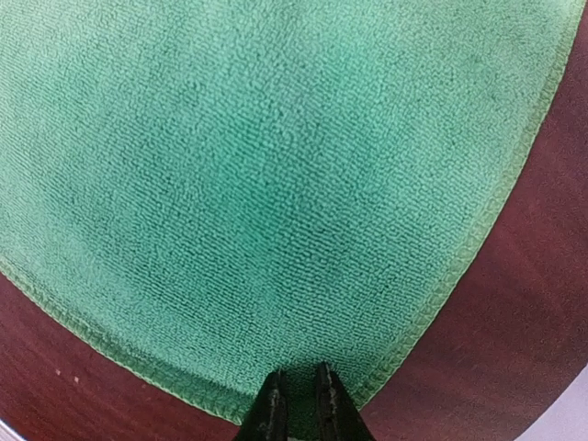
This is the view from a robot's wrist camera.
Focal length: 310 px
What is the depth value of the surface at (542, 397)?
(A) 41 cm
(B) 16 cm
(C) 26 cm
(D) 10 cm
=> D
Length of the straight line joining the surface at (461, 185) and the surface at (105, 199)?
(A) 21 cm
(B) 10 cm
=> B
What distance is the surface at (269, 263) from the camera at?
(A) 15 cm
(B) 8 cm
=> B
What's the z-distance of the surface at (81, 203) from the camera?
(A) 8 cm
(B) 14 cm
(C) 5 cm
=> A
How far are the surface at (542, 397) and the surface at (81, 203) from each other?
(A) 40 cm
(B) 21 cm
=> B
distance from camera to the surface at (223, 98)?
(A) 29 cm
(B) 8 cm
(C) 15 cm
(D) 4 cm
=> B
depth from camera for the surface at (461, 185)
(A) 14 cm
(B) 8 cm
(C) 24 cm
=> B
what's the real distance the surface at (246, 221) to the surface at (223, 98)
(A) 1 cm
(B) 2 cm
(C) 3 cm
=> C
